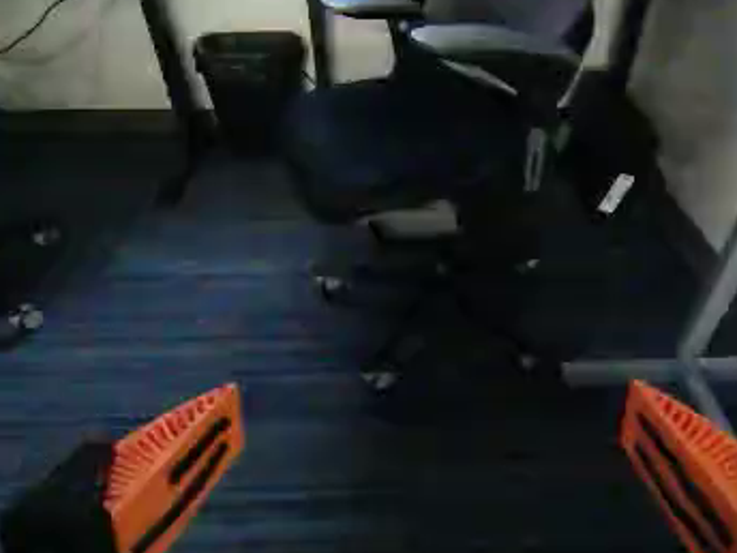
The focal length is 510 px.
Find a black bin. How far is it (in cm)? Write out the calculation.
Position in the image: (253, 67)
Endpoints: (249, 33), (249, 153)
Size in the image = 153 - 33 = 120 px
Real size ≈ 43.4 cm
Depth = focal length × real size / size in the image = 510 × 43.4 / 120 = 184.4 cm
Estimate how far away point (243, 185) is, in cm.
186.7
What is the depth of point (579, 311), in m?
1.41
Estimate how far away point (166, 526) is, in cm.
14.0
